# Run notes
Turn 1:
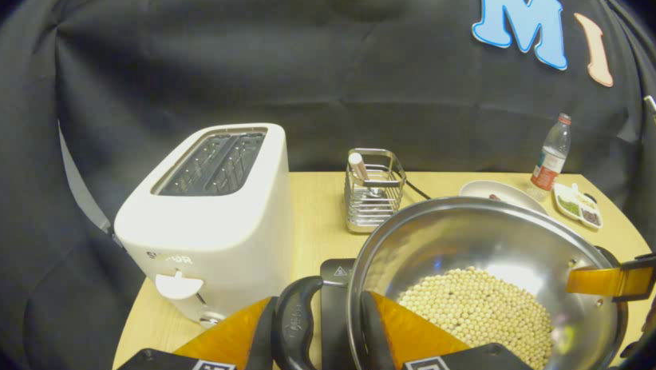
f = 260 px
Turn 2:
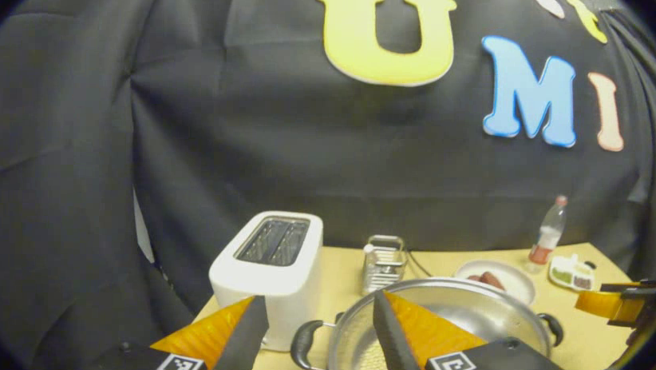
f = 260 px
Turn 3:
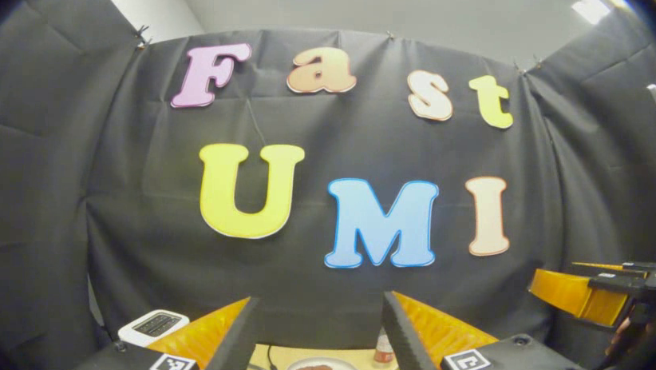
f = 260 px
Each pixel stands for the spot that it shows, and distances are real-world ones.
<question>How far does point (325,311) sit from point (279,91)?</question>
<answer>35.1 inches</answer>
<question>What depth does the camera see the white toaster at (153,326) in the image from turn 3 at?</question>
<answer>18.5 inches</answer>
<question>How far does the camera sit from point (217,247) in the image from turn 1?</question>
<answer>5.8 inches</answer>
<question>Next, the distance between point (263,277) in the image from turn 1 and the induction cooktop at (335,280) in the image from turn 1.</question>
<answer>3.9 inches</answer>
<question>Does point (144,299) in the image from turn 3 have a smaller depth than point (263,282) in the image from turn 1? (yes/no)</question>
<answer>No</answer>
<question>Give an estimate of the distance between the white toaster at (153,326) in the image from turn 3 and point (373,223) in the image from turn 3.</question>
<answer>30.0 inches</answer>
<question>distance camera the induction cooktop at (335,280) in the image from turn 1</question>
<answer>10.2 inches</answer>
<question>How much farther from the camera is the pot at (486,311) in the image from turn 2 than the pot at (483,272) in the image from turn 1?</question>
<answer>1.9 inches</answer>
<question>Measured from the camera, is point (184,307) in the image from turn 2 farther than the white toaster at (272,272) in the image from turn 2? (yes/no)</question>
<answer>Yes</answer>
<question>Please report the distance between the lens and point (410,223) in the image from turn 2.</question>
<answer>25.4 inches</answer>
